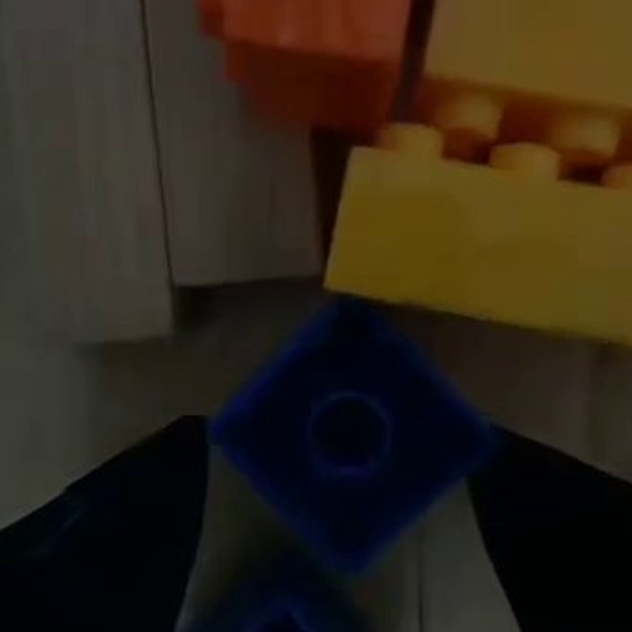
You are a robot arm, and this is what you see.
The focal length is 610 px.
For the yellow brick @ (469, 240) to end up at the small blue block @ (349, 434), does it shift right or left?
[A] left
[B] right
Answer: A
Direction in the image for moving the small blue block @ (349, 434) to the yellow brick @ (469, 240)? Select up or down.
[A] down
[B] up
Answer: B
